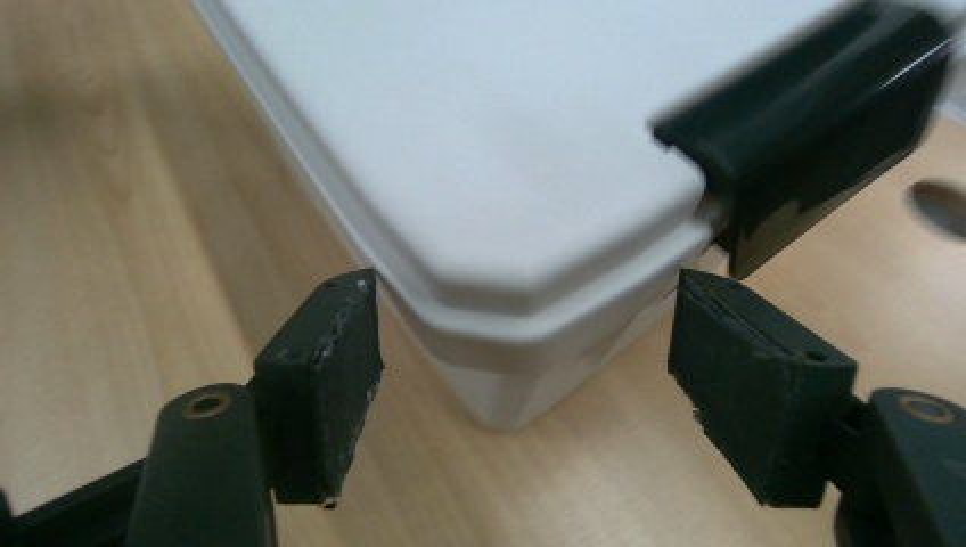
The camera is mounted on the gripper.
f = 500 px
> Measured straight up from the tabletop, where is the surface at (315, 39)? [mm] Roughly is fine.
115
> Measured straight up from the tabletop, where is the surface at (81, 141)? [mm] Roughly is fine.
0
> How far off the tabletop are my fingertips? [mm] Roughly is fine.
120
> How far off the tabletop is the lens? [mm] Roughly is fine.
218
